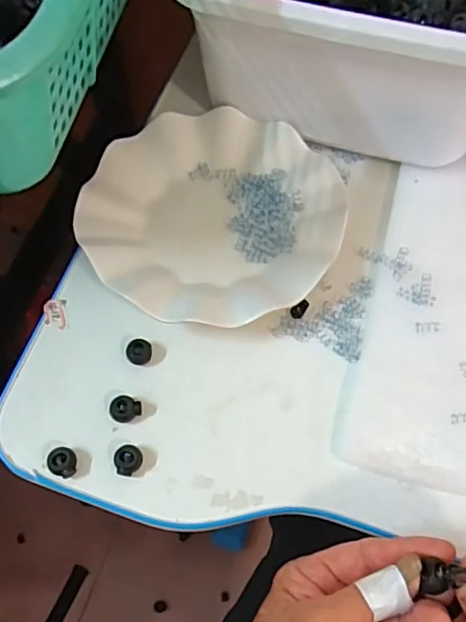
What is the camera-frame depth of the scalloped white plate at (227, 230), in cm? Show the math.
Opposite edges: (74, 217), (347, 217)
Real size across the line of sight ≈ 19.8 cm
Size in pixels = 347 - 74 = 273 px
Focal length ≈ 560 px
Depth = focal length × real size / size in pixels = 560 × 19.8 / 273 = 40.6 cm
